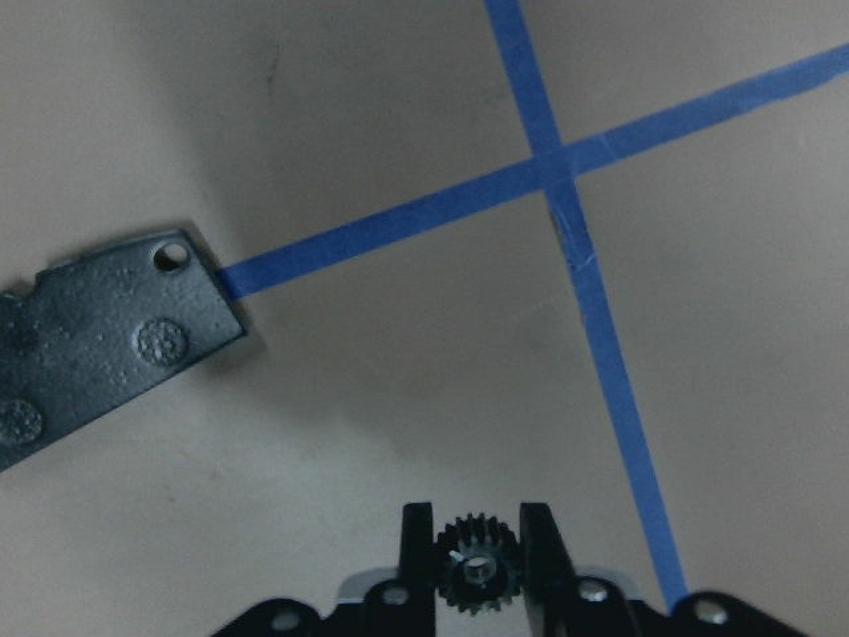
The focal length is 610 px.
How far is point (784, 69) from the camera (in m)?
0.19
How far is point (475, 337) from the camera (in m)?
0.19
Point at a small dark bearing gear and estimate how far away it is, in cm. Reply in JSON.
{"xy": [478, 584], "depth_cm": 15.6}
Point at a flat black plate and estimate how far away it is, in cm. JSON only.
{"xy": [106, 340], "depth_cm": 16.4}
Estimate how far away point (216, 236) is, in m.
0.17
